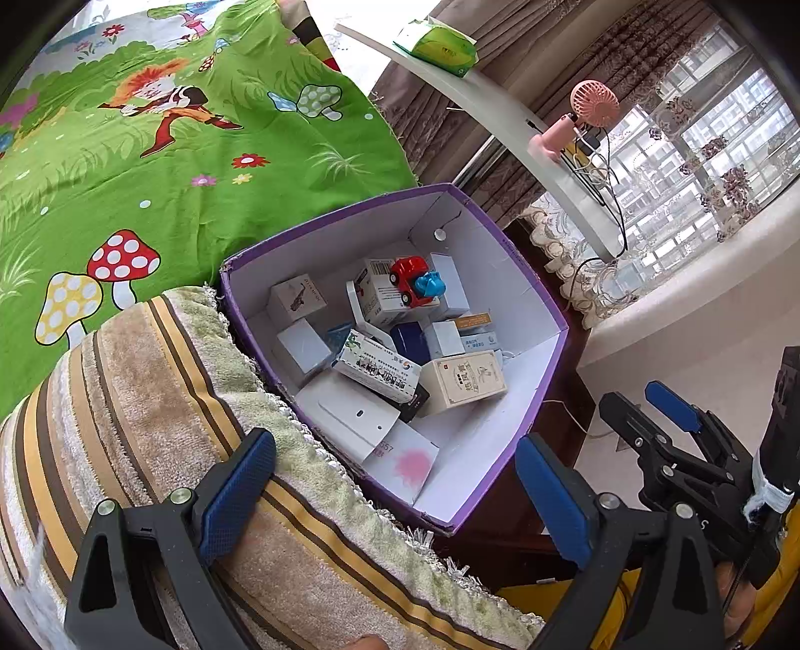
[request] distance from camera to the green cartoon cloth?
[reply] around 19.4 cm
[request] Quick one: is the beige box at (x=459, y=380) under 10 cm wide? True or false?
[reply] true
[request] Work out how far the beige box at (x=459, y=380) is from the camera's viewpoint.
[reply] around 31.2 cm
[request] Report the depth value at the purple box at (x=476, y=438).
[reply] around 30.1 cm
